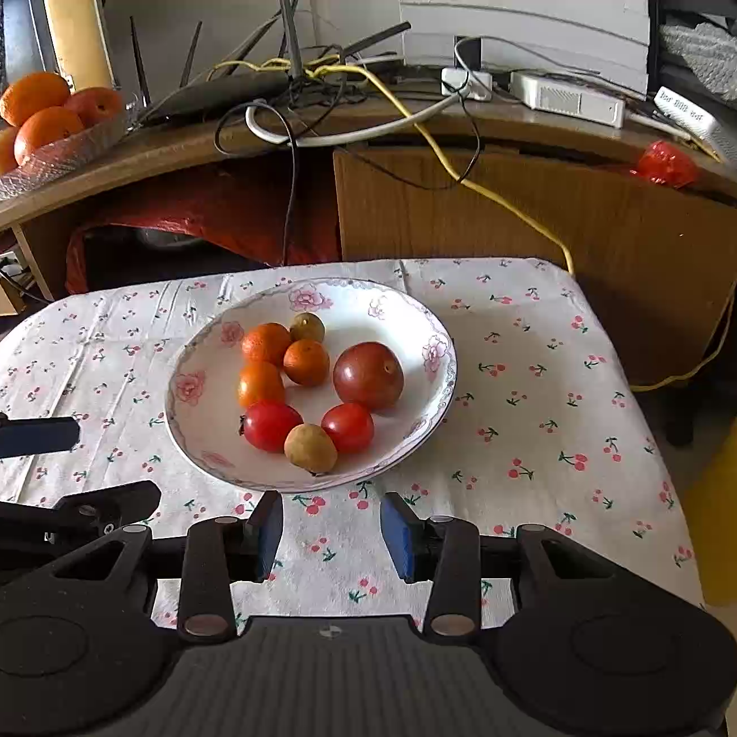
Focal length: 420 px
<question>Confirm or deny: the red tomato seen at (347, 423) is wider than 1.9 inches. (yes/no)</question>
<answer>no</answer>
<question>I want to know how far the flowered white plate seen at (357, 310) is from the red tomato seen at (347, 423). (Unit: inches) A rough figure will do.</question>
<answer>5</answer>
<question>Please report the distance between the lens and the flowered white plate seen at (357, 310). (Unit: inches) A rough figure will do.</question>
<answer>12</answer>
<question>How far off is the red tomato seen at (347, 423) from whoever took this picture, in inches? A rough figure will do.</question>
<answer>9</answer>
